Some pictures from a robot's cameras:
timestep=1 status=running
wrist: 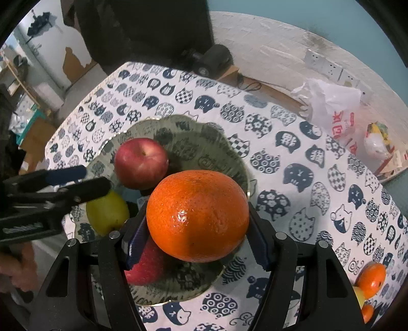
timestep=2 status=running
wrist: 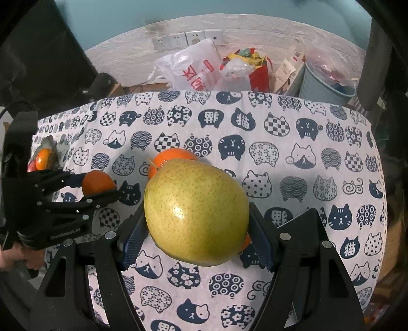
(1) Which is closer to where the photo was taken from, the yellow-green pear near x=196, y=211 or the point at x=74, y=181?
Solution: I'd say the yellow-green pear near x=196, y=211.
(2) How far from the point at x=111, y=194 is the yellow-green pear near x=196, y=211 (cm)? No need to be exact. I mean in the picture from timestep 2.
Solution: Roughly 14cm.
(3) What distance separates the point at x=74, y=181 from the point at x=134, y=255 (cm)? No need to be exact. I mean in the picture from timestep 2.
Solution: Estimated: 16cm.
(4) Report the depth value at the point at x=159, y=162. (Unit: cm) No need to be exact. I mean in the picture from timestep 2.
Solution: Estimated at 17cm.
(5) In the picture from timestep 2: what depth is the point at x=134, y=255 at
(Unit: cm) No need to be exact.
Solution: Somewhere near 7cm.
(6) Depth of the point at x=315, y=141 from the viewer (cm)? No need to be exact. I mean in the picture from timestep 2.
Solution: Maybe 18cm.
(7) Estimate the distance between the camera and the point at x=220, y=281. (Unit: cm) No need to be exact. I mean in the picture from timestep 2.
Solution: 15cm from the camera.
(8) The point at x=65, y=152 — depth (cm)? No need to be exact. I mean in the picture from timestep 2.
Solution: Its depth is about 29cm.
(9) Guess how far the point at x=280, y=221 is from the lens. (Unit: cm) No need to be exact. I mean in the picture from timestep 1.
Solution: Roughly 15cm from the viewpoint.
